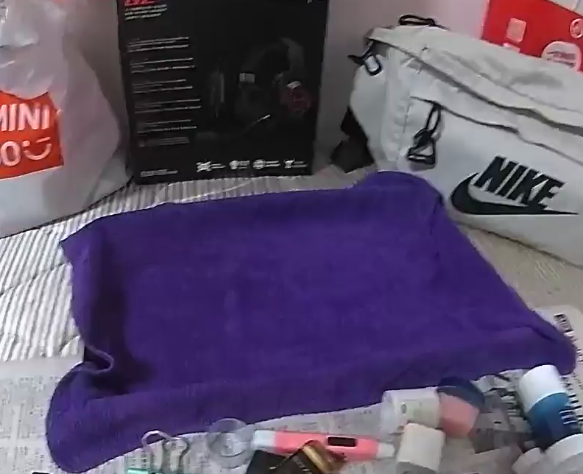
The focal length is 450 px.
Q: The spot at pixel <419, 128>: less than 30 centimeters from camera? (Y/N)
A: N
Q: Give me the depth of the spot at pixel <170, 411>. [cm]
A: 24.5 centimeters
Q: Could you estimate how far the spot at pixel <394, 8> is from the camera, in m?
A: 0.527 meters
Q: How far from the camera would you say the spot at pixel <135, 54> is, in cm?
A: 41.7 centimeters
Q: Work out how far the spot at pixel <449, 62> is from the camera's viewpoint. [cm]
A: 42.3 centimeters
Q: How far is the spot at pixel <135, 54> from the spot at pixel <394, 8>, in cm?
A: 32.5 centimeters
